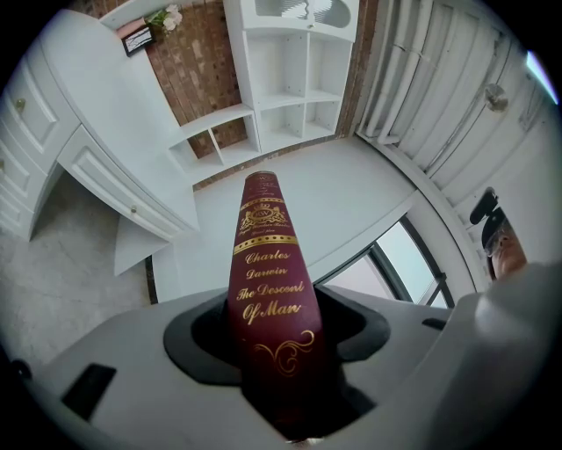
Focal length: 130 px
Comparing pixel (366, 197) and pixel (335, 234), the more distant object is pixel (366, 197).
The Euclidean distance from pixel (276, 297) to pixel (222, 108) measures 43.3 inches.
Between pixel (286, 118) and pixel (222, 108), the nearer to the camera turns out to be pixel (222, 108).
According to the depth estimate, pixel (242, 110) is 23.0 inches from the camera.
